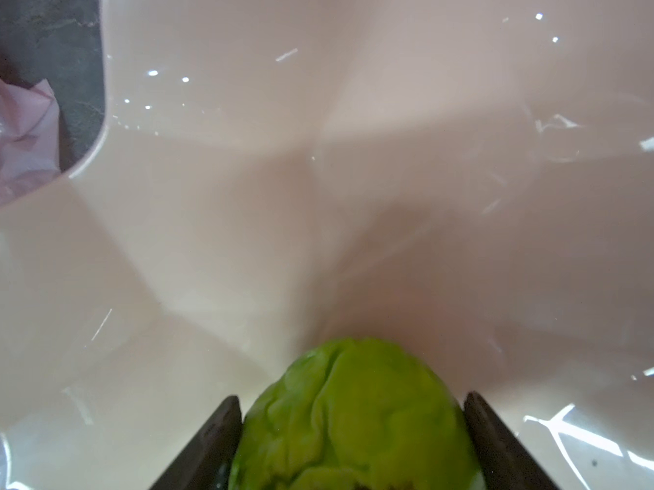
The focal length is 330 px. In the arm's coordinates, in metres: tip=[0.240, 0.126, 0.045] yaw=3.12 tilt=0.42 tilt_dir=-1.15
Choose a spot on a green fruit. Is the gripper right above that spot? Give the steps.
Green fruit: at (357, 456)
Spot straight below the gripper: (343, 417)
Offset right in the picture ~ 0.008 m
Offset up in the picture ~ 0.010 m (measured in the arm's xy plane; from this camera angle, the point appears below the landing spot)
Picture right, in the arm's axes = (cos(yaw), sin(yaw)) = (cos(3.12), sin(3.12)) = (-1.000, 0.022)
Picture up, in the arm's axes = (-sin(yaw), cos(yaw)) = (-0.022, -1.000)
Move = offset right * picture right + offset up * picture up = 0.008 * (-1.000, 0.022) + 0.010 * (-0.022, -1.000) = (-0.008, -0.010) m
Goal = tip + move = (0.240, 0.126) + (-0.008, -0.010) = (0.232, 0.116) m
Distance to move = sqrt((-0.008)**2 + (-0.010)**2) = 0.013 m
Lined up (within 0.02 m)? 0.013 < 0.02, so yes
